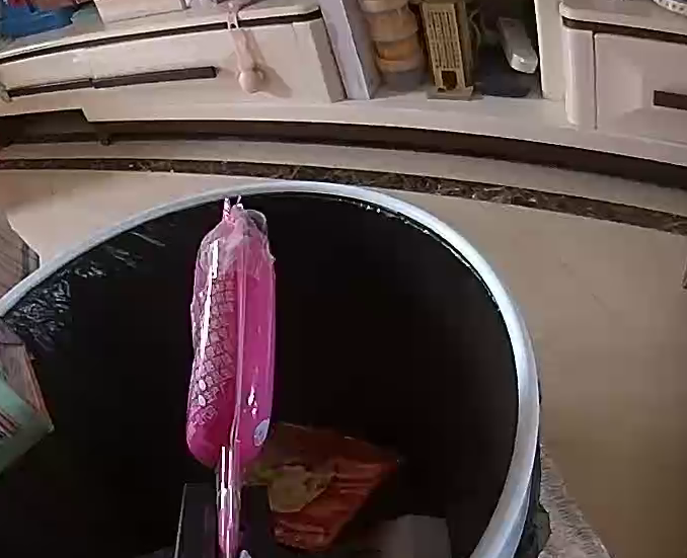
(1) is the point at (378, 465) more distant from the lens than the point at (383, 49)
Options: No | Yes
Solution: No
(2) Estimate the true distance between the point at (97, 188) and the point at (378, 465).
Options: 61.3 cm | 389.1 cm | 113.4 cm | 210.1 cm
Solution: 113.4 cm
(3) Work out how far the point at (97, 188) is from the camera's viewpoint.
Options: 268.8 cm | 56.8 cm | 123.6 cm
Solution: 123.6 cm
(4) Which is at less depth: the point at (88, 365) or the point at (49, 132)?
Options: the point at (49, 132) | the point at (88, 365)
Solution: the point at (88, 365)
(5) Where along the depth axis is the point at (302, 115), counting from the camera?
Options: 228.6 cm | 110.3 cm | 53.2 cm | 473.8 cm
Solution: 110.3 cm
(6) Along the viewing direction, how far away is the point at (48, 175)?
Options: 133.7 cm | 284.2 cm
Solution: 133.7 cm
